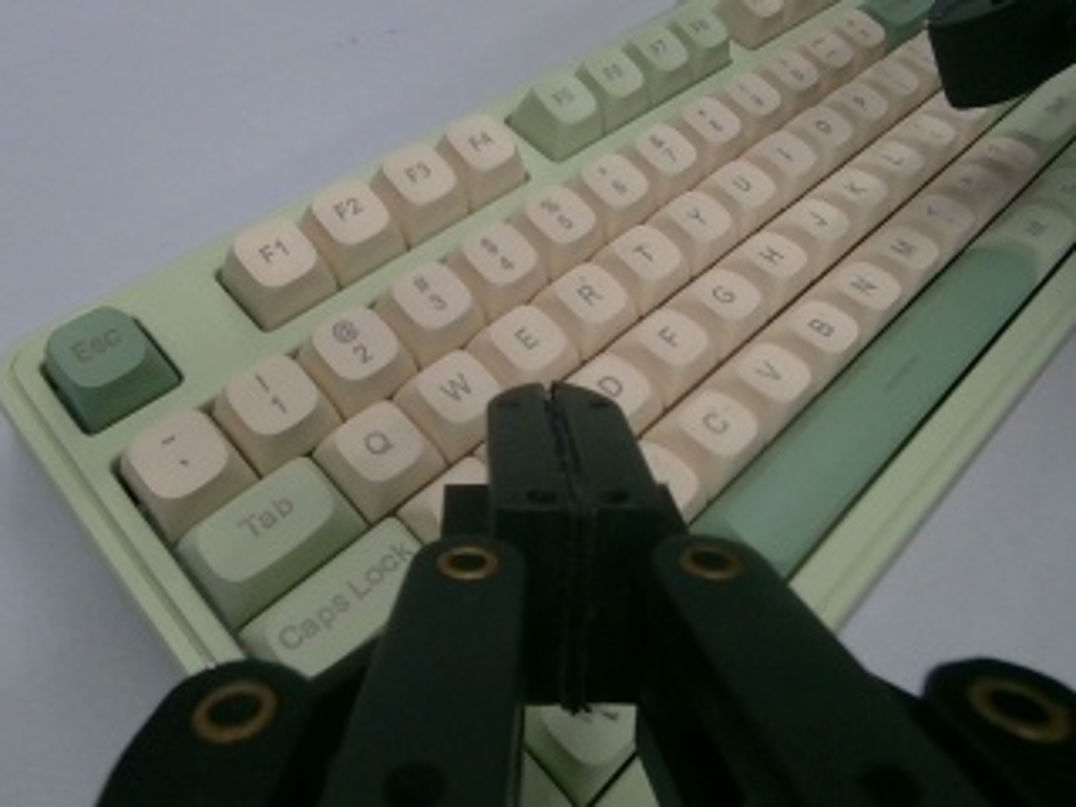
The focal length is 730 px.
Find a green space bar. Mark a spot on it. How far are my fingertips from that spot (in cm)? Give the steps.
Where the fingertips would meet: at (537, 445), depth ≈ 11.2 cm
Green space bar: at (788, 495), depth ≈ 13.6 cm
Ahead = object depth - fingertip depth = 13.6 - 11.2 = 2.4 cm
Right of the fingertips ≈ 4.9 cm
Down from the fingertips ≈ 1.1 cm
Total distance = sqrt(ahead^2 + right^2 + down^2) = sqrt(2.4^2 + 4.9^2 + 1.1^2) = 5.6 cm
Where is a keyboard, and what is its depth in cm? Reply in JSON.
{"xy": [721, 233], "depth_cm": 17.2}
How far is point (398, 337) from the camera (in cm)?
14.8
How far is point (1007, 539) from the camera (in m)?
0.162
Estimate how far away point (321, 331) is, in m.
0.139
